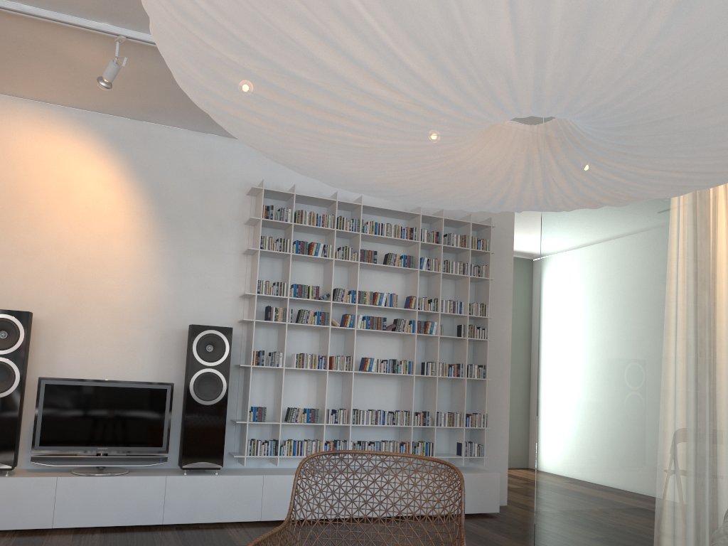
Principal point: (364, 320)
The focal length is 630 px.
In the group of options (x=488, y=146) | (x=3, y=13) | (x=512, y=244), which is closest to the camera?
(x=488, y=146)

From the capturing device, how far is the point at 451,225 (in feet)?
17.6

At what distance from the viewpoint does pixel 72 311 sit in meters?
4.27

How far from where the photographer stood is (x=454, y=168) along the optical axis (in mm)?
1340

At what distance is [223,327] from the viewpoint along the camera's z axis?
14.2 feet

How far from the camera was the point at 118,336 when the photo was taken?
437 centimetres

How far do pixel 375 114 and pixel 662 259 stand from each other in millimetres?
1688

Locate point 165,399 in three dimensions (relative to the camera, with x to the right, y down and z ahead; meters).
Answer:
(-1.35, 0.54, 4.27)

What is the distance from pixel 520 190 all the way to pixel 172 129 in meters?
3.78

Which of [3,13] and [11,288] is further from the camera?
[11,288]

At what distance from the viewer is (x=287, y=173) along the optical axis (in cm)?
492

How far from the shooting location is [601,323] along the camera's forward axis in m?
2.62

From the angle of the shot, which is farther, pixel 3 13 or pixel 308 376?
pixel 308 376

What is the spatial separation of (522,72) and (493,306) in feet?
15.5

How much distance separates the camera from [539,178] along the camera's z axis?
138 cm

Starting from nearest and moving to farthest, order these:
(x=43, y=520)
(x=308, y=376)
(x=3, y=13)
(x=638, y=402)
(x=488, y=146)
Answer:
(x=488, y=146)
(x=638, y=402)
(x=3, y=13)
(x=43, y=520)
(x=308, y=376)

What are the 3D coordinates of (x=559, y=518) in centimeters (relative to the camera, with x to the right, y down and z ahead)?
(86, 87, 276)

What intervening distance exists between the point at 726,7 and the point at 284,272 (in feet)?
13.5

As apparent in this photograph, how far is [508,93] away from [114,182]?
403 centimetres

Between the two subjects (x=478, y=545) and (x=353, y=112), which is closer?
(x=353, y=112)

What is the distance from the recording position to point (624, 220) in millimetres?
2551

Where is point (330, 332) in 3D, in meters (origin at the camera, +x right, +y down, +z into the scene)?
(-0.26, 0.10, 4.95)

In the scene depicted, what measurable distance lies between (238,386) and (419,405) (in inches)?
59.5
